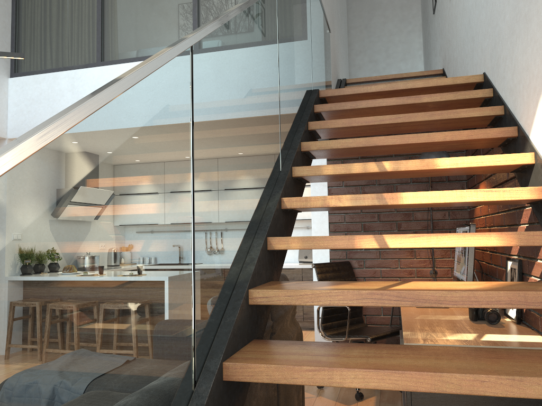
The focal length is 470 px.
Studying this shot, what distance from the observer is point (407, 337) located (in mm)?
2142

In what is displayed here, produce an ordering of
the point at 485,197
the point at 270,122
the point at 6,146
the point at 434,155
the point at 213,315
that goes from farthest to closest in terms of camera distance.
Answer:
1. the point at 434,155
2. the point at 270,122
3. the point at 485,197
4. the point at 213,315
5. the point at 6,146

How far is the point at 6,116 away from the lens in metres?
5.30

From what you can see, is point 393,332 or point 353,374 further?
point 393,332

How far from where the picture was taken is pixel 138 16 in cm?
504

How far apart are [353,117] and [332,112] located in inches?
8.4

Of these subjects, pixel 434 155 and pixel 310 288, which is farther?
pixel 434 155

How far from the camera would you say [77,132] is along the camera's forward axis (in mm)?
811

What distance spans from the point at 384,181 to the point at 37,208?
378 cm

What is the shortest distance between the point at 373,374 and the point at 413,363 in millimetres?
128

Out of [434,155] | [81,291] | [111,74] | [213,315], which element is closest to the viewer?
[81,291]

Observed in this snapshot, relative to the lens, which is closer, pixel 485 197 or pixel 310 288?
pixel 310 288

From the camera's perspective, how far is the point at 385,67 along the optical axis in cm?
835

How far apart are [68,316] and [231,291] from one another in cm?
80

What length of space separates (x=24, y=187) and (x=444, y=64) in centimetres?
529

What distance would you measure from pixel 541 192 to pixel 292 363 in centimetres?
123

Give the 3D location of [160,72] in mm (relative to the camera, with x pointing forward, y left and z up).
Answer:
(1119, 263, 312)

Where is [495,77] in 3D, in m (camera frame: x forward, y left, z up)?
(2.79, -1.33, 0.74)

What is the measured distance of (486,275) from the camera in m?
3.37

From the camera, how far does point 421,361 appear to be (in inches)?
50.4

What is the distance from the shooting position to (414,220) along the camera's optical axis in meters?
4.15

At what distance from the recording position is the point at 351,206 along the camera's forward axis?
2046mm

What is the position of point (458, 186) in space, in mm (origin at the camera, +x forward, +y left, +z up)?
(4062, -1619, 140)
